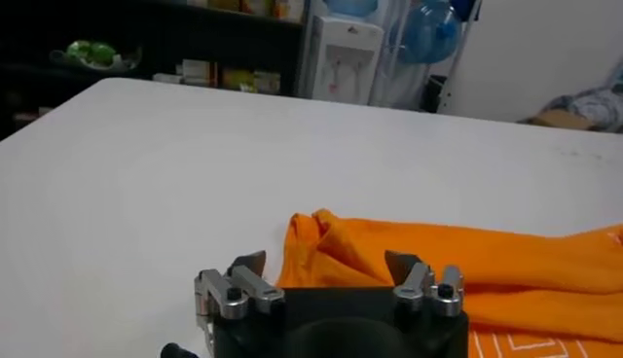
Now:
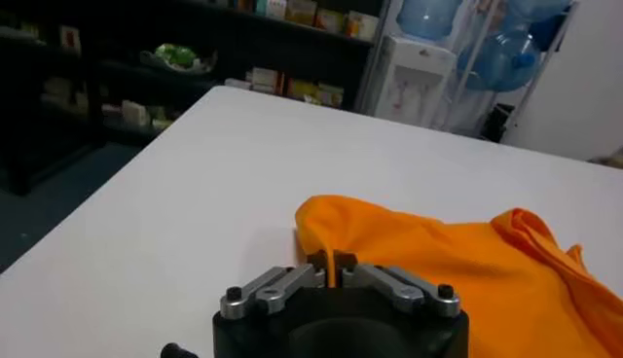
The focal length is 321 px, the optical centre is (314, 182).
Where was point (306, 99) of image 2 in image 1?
[241, 88]
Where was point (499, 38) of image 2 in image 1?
[423, 9]
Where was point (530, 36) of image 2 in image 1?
[451, 7]
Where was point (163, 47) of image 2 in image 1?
[75, 44]
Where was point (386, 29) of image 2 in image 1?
[314, 9]
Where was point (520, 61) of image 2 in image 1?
[443, 32]
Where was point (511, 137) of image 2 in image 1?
[446, 106]
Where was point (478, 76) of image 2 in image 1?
[407, 49]
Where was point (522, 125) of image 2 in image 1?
[454, 93]
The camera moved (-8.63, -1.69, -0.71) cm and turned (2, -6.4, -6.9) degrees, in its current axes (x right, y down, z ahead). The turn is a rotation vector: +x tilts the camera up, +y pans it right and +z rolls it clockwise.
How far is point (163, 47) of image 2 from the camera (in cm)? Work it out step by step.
Match in image 1: (75, 44)
Lens distortion: small
With the camera's turn undone = (75, 44) rotated by (-2, 6.4, 6.9) degrees = (145, 43)
Shift in x = 145 - 163 = -18 px
Pixels from centre = 145 - 314 = -169 px
Depth = (focal length * move right - pixels from centre * move ahead) / shift = (321 * (-8.63) - (-169) * (-0.71)) / (-18) = (-2770.23 - 119.99) / (-18) = -2890.22 / (-18) = 160.6 cm
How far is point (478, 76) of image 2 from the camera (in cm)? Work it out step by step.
Match in image 1: (407, 49)
Lens distortion: small
With the camera's turn undone = (407, 49) rotated by (-2, 6.4, 6.9) degrees = (461, 71)
Shift in x = 461 - 478 = -17 px
Pixels from centre = 461 - 314 = 147 px
Depth = (focal length * move right - pixels from centre * move ahead) / shift = (321 * (-8.63) - 147 * (-0.71)) / (-17) = (-2770.23 - (-104.37)) / (-17) = -2665.86 / (-17) = 156.8 cm
